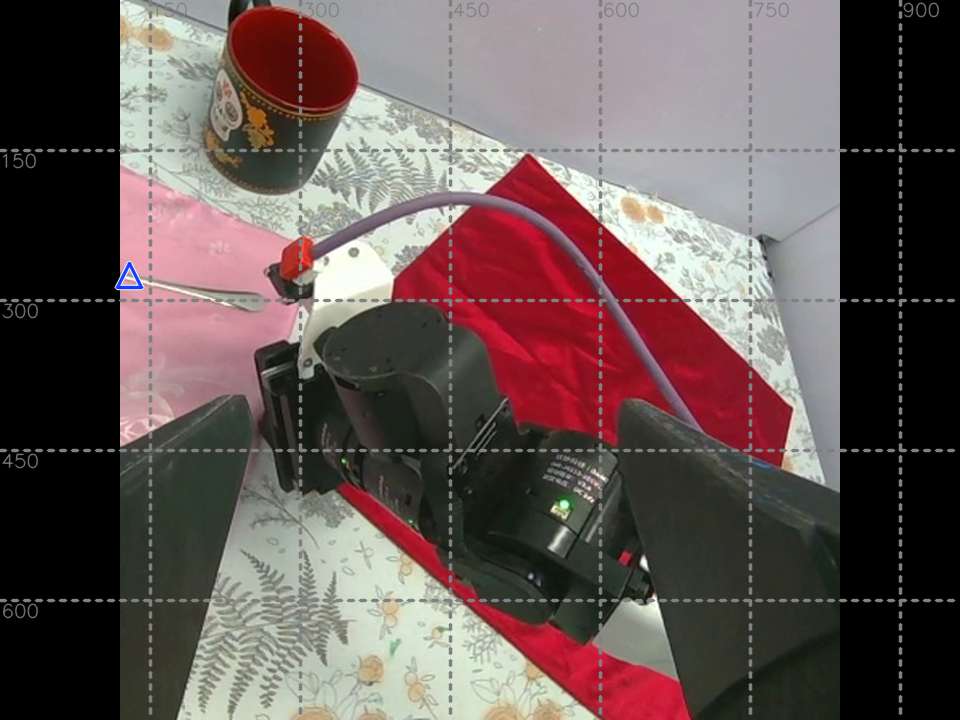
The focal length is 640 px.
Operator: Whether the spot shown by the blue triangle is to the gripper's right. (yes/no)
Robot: no
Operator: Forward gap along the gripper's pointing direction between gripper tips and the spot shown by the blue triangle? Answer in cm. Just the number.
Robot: 24.9
